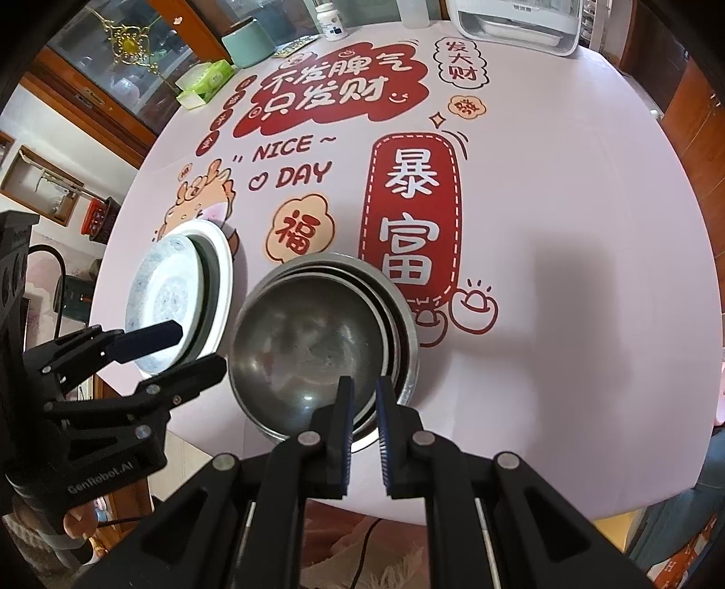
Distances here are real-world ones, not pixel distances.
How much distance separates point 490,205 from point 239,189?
0.309 meters

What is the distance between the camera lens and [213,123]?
40.0cm

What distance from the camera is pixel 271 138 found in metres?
0.332

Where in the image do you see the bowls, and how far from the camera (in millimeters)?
[316,344], 163 millimeters

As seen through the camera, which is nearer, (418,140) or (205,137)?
(418,140)

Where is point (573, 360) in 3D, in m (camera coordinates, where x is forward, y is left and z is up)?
(0.188, -0.183, -0.043)

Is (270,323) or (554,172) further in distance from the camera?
(554,172)

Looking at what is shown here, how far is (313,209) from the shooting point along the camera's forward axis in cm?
28.1

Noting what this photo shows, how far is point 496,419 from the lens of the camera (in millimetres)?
198

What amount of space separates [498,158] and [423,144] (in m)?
0.085

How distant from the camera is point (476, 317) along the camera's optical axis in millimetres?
218

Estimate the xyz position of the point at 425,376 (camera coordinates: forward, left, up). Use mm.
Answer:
(220, -51, -53)

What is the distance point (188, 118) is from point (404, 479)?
0.794 m

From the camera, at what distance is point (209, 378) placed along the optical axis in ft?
0.422

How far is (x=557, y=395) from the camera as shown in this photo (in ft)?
0.612

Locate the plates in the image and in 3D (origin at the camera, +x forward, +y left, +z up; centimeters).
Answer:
[177,290], at (29.4, 23.7, 2.8)

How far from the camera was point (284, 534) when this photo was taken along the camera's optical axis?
4.3 cm

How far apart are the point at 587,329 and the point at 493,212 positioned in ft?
0.463

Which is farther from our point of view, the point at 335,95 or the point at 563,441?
the point at 335,95
